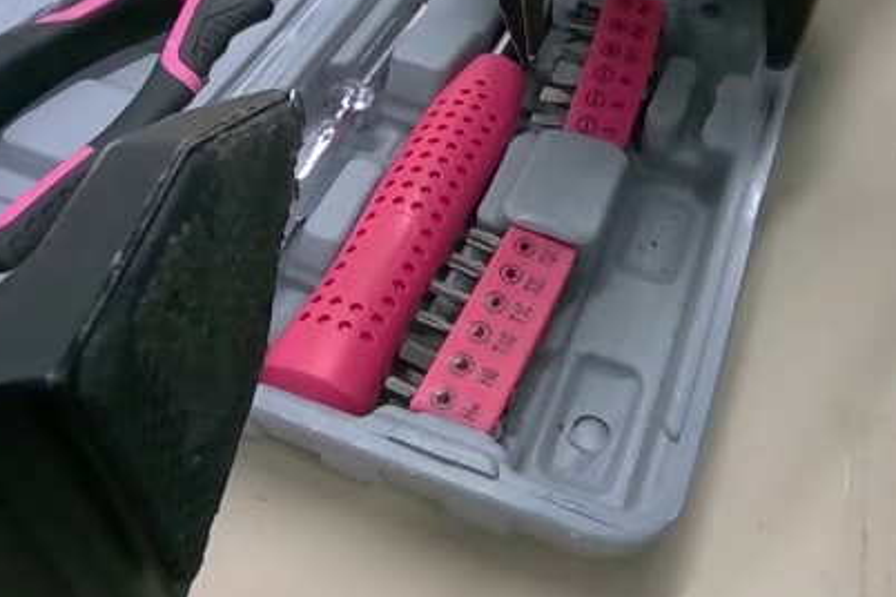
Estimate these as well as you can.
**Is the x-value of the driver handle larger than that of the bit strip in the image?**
No.

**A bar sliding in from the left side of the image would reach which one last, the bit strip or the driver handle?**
The bit strip.

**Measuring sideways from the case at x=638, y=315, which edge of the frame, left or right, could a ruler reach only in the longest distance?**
Left.

